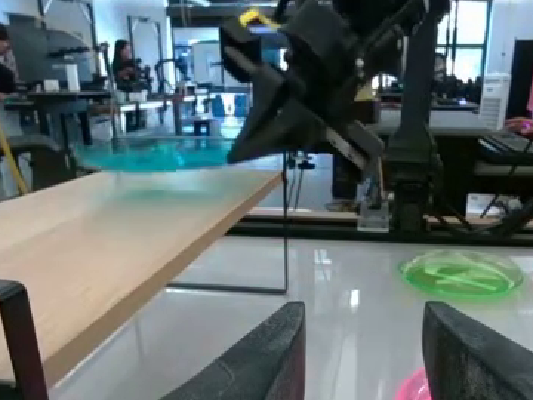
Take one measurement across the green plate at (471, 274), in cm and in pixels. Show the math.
True size ≈ 15.5 cm
Edges: (401, 274), (523, 274)
Size in pixels = 523 - 401 = 122 px
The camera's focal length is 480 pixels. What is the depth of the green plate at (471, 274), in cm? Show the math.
Distance from the camera = focal length · true size / size in pixels = 480 · 15.5 / 122 = 61.0 cm
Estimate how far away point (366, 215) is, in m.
0.807
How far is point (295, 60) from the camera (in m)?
0.401
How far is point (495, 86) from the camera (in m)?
3.164
